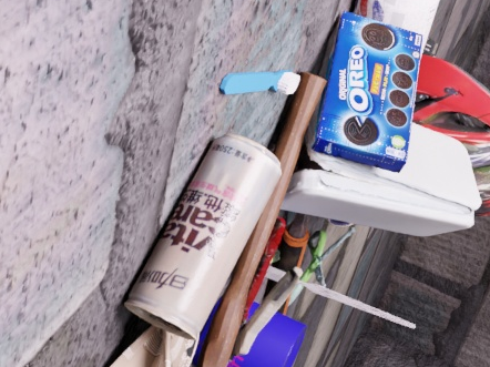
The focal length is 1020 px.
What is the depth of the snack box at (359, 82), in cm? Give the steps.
Opposite edges: (389, 25), (355, 162)
True size ≈ 12.8 cm
Size in pixels = √((389 - 355)² + (162 - 25)²) = 141 px
Distance = focal length × true size / size in pixels = 1020 × 12.8 / 141 = 92.6 cm
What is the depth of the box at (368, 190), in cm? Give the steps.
Opposite edges: (295, 172), (478, 208)
True size ≈ 17.9 cm
Size in pixels = √((478 - 295)² + (208 - 172)²) = 187 px
Distance = focal length × true size / size in pixels = 1020 × 17.9 / 187 = 97.6 cm
